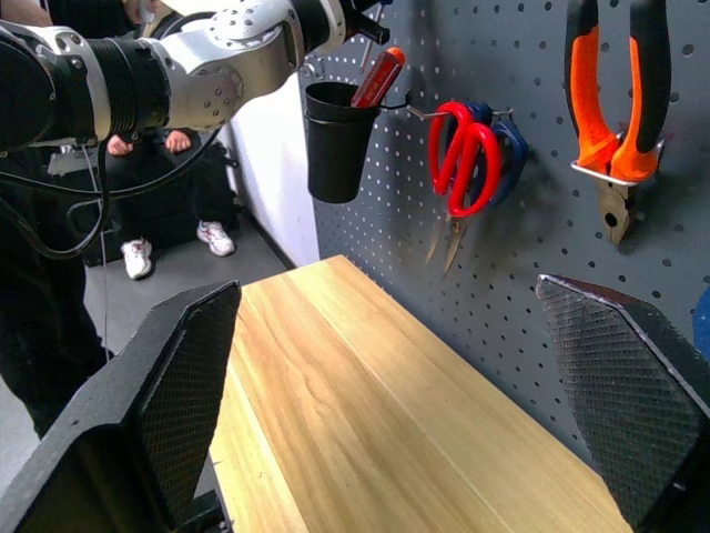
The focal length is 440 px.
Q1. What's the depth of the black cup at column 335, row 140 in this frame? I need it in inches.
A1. 17.4 in

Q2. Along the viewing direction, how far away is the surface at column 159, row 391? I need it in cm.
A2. 6.2 cm

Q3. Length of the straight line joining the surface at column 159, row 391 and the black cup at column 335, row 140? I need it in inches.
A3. 16.0 in

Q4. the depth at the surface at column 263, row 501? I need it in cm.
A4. 37.9 cm

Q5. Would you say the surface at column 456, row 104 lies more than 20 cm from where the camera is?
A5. yes

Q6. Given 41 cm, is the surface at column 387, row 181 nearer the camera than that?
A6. no

